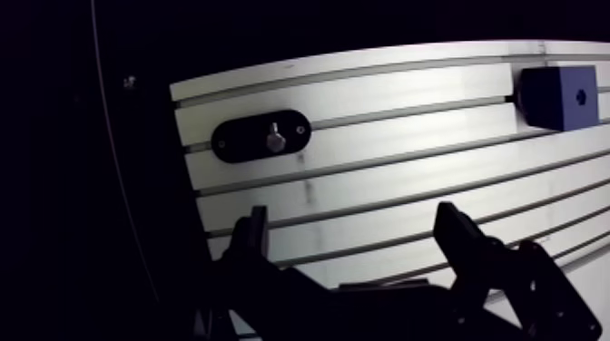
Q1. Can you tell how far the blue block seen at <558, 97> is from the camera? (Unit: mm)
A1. 301 mm

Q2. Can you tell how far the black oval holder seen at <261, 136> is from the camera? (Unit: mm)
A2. 350 mm

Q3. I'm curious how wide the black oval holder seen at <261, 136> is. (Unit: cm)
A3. 4.6 cm

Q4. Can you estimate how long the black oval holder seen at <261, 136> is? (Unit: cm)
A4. 10.5 cm

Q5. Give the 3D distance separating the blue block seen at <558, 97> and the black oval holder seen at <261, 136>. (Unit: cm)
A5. 33.8 cm

